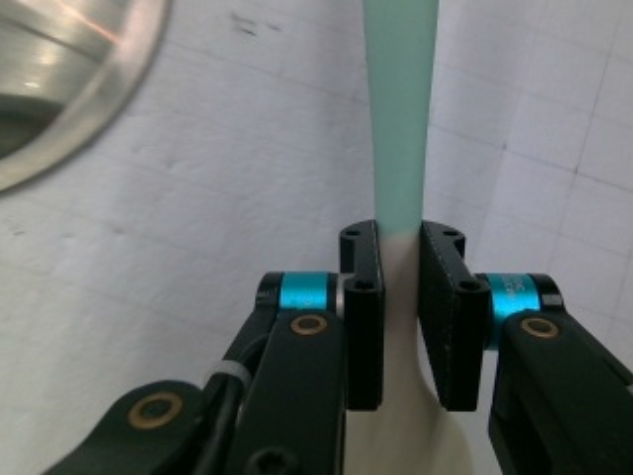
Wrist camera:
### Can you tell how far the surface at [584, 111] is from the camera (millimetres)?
126 mm

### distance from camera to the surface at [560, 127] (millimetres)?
127 mm

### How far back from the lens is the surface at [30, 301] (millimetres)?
134 mm

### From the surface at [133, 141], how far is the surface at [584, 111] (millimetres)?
139 mm

